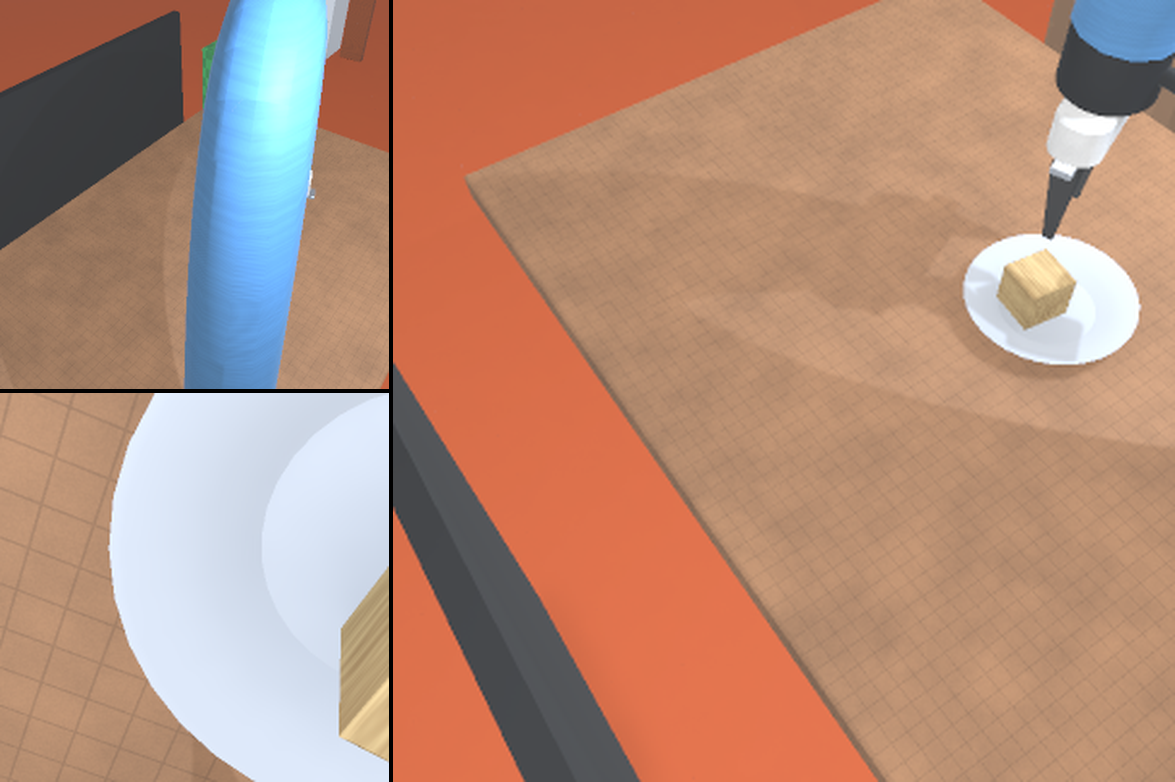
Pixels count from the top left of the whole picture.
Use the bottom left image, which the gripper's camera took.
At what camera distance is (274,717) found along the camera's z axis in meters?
0.209

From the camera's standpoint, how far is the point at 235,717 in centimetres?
20.7

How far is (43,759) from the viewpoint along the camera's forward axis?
248 millimetres

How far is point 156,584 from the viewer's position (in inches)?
7.48

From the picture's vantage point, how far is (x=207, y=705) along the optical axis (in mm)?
205
